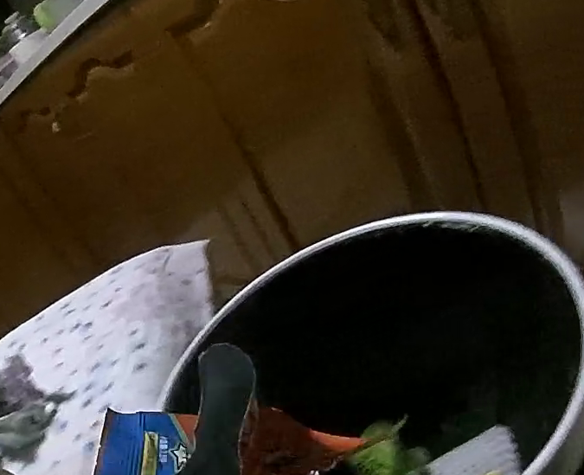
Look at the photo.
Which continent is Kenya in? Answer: Kenya is in Africa.
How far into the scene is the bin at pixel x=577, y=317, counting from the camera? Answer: 18.5 cm.
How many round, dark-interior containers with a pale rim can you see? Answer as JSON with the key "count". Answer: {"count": 1}
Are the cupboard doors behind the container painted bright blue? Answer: No, the cupboard doors are brown.
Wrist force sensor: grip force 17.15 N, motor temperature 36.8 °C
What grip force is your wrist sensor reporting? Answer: The grip force is 17.15 N.
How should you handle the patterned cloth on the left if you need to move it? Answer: Pinch it gently by an edge and lift slowly, so that nothing lying on it gets tipped off.
